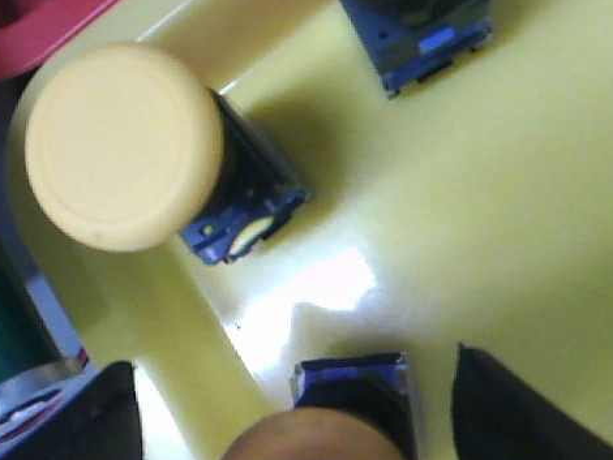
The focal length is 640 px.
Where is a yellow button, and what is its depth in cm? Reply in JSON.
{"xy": [125, 127], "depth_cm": 11.6}
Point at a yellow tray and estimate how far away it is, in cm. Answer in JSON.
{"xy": [513, 209], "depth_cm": 17.1}
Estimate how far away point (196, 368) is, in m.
0.17
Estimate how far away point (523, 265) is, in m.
0.17
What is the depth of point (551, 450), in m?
0.08
